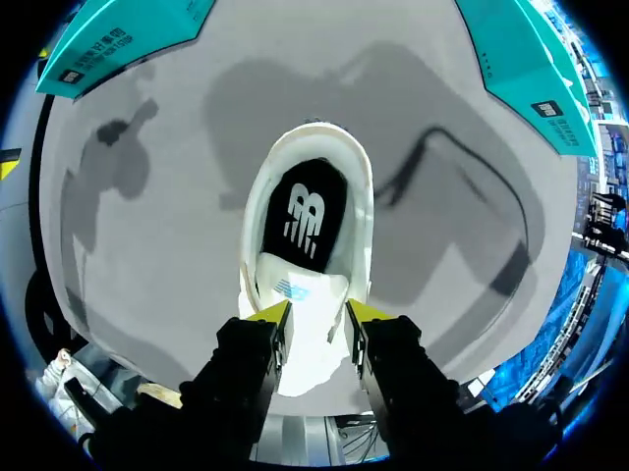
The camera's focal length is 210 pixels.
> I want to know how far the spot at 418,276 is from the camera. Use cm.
23.1 centimetres.
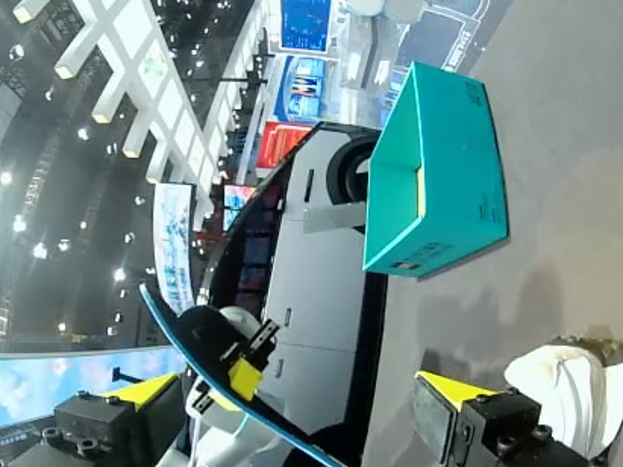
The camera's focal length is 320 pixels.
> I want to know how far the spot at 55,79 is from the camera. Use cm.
358.6 centimetres.
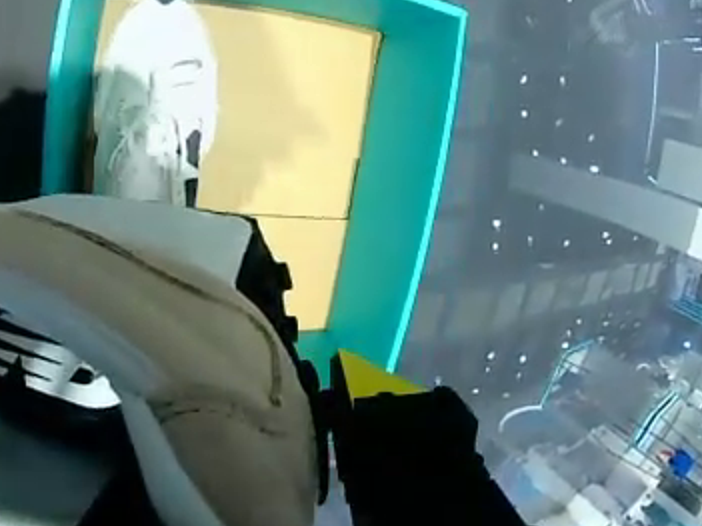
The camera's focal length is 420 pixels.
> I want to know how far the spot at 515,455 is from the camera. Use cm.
101.3 centimetres.
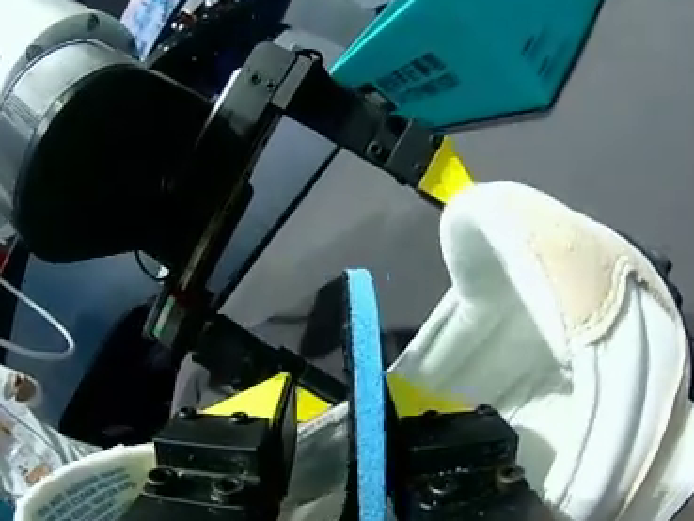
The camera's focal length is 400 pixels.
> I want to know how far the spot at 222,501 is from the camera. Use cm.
6.5 centimetres.
